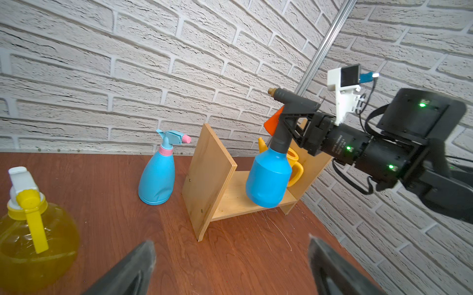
### To grab the light-blue spray bottle at pixel 156,181, do I steer left or right?
left

### Lateral offset, tool tip to the yellow bottle at pixel 38,228 in cm? No need to be exact. Say it as you would aloud.
left twenty-one centimetres

### What distance is the yellow bottle at pixel 38,228 from the camera at in cm? No need to be exact. Say it as you would aloud.
eighteen centimetres

